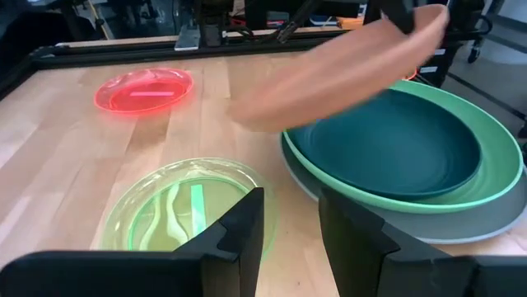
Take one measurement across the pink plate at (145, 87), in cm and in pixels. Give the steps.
Actual size ≈ 16.7 cm
Edges: (94, 98), (193, 85)
Size in pixels = √((193 - 94)² + (98 - 85)²) = 100 px
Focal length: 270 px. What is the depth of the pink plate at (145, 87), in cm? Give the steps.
Depth = focal length × actual size / size in pixels = 270 × 16.7 / 100 = 45.1 cm
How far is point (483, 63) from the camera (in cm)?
275.4
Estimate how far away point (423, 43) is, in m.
0.18
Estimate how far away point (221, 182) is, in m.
0.31
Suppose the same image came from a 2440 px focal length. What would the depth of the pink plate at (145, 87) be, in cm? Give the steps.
Depth = focal length × actual size / size in pixels = 2440 × 16.7 / 100 = 407.5 cm
